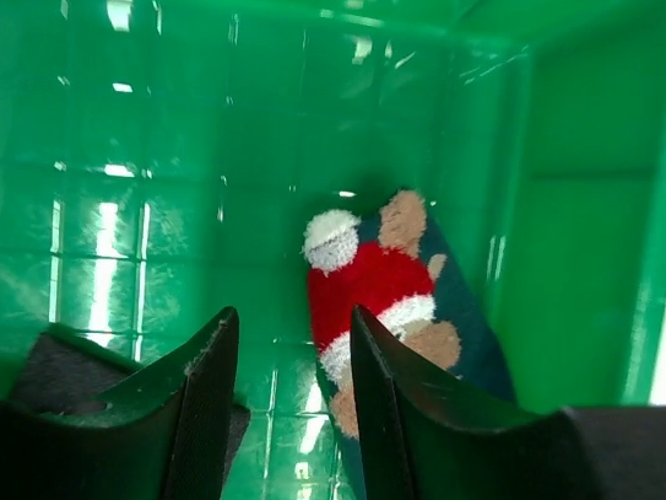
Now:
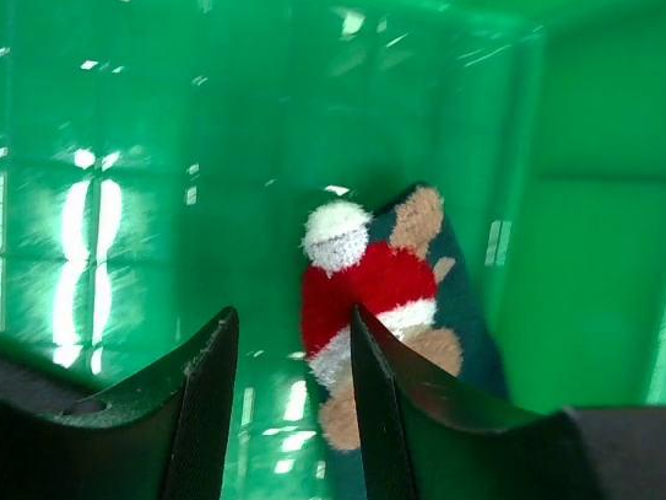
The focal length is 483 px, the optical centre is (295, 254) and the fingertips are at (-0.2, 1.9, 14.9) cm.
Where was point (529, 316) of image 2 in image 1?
[526, 307]
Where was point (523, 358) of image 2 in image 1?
[522, 348]
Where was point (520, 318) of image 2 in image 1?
[519, 310]
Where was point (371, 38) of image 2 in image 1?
[377, 60]
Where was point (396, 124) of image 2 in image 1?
[402, 135]
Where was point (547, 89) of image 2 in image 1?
[537, 100]
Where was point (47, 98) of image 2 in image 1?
[100, 119]
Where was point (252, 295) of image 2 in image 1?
[272, 289]
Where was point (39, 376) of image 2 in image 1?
[90, 359]
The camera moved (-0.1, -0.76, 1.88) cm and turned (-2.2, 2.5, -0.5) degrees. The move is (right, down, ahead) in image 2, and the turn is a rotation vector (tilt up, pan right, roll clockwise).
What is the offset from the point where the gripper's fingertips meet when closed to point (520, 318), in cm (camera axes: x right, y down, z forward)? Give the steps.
In image 1: (519, 310)
Lens distortion: small
With the camera's turn undone = (519, 310) rotated by (2.2, -2.5, 0.5) degrees = (493, 292)
Parallax in x = 493 - 520 = -27 px
Pixels from centre = 493 - 295 = 198 px
Depth = (focal length × move right - pixels from centre × move ahead) / parallax = (483 × (-0.1) - 198 × 1.88) / (-27) = (-48.3 - 372.24) / (-27) = -420.54 / (-27) = 15.6 cm
Right of the camera = (x - centre x) × depth / focal length = (520 - 295) × 15.6 / 483 = 7.3 cm
Down from the camera = (y - centre y) × depth / focal length = (318 - 254) × 15.6 / 483 = 2.1 cm
Offset = (right, down, depth) - fingertips = (7.3, 2.1, 15.6) - (-0.2, 1.9, 14.9) = (7.5, 0.2, 0.7) cm
Between the fingers? no
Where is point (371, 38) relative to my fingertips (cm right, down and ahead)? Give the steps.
In image 1: (377, 60)
Lens distortion: small, but there's too little parallax to triangulate reliably
Depth by eye ≈ 14.6 cm
Right of the camera = (x - centre x) × depth / focal length = (371 - 295) × 14.6 / 483 = 2.3 cm
Down from the camera = (y - centre y) × depth / focal length = (38 - 254) × 14.6 / 483 = -6.5 cm
Offset = (right, down, depth) - fingertips = (2.3, -6.5, 14.6) - (-0.2, 1.9, 14.9) = (2.5, -8.4, -0.3) cm
Between the fingers? no
